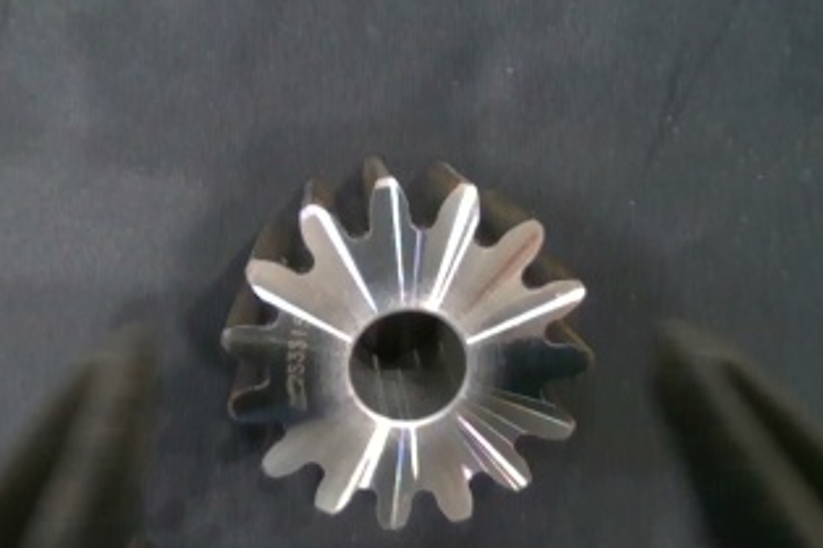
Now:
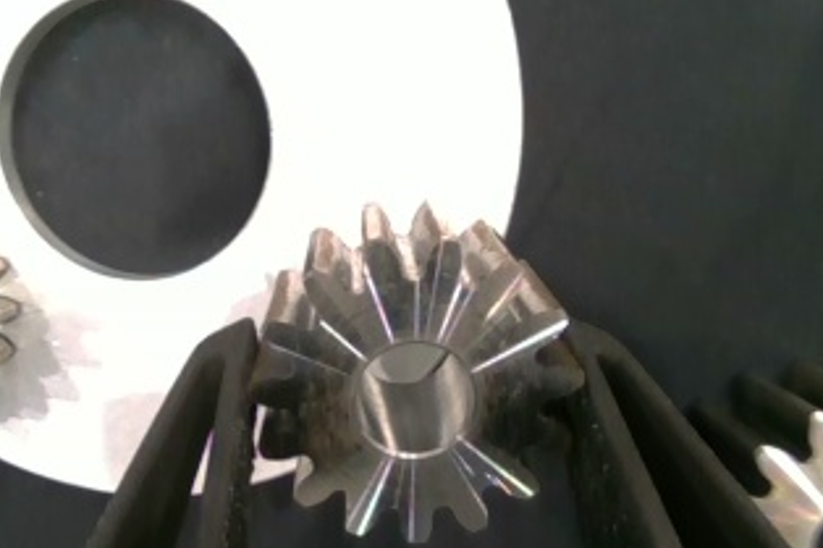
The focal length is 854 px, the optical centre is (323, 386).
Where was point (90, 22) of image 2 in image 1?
out of view
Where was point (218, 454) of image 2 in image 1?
on the gripper
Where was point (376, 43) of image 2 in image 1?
out of view
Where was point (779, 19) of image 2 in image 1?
out of view
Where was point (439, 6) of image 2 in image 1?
out of view
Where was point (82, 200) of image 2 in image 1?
out of view
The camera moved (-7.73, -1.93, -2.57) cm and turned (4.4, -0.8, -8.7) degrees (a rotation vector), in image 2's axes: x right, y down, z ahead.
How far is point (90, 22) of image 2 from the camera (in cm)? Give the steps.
Same point in image 1: out of view, so can't triangulate
Depth: about 15.3 cm
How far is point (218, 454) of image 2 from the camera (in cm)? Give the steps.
Same point in image 1: it moves with the camera, so can't triangulate
Depth: about 9.7 cm
